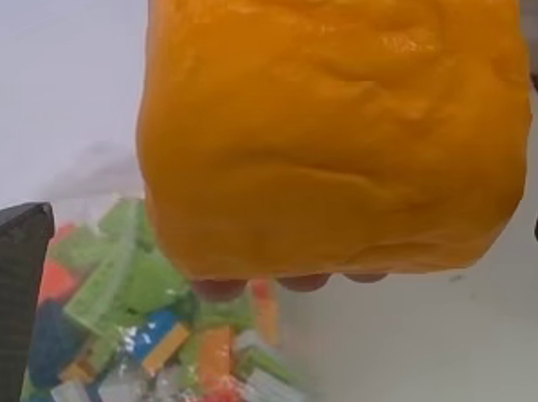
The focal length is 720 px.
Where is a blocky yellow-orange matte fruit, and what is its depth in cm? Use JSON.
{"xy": [336, 112], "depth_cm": 9.3}
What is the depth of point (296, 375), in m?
0.398
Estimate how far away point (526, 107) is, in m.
0.100
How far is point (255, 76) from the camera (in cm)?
9.2
